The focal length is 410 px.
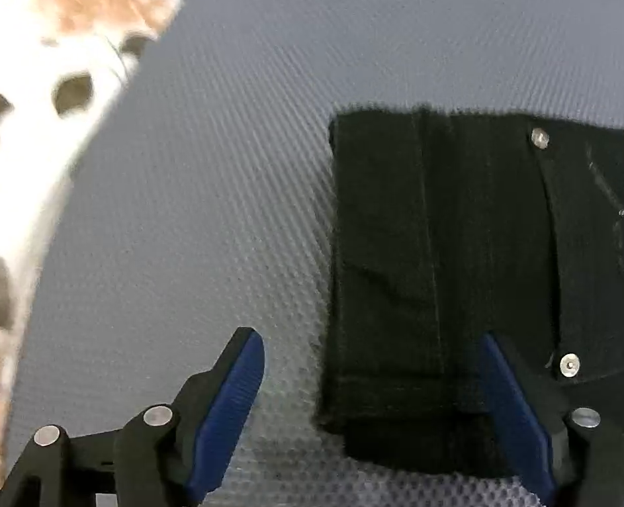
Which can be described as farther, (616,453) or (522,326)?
(522,326)

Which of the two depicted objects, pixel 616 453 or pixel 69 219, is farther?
pixel 69 219

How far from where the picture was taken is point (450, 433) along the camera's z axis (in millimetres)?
145

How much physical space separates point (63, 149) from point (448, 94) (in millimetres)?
280

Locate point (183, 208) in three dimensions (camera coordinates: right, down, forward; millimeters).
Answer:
(-79, -27, 240)

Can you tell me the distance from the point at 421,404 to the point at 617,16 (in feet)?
1.413

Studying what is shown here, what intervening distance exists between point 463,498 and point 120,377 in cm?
18.3

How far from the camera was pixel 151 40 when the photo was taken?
0.334m

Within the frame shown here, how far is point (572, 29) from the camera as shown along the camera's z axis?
27.4 cm

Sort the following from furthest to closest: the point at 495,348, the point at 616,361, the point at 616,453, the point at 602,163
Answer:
the point at 602,163 → the point at 616,361 → the point at 495,348 → the point at 616,453

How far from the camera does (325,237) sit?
0.218m

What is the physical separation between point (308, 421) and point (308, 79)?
22.4 centimetres

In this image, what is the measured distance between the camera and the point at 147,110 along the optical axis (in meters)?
0.285

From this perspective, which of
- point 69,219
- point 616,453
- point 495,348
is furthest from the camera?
point 69,219

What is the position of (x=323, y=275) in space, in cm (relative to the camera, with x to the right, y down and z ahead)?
(0.6, 1.1, 20.9)

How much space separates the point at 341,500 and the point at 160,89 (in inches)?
12.11

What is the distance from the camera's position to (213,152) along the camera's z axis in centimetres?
25.5

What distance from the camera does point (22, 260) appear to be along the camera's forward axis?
0.221m

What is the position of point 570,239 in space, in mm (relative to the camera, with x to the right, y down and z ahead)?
(123, -5, 168)

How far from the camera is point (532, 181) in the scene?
0.177 metres

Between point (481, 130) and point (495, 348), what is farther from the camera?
point (481, 130)

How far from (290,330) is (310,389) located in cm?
3.1

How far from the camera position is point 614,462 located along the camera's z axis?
0.170 ft
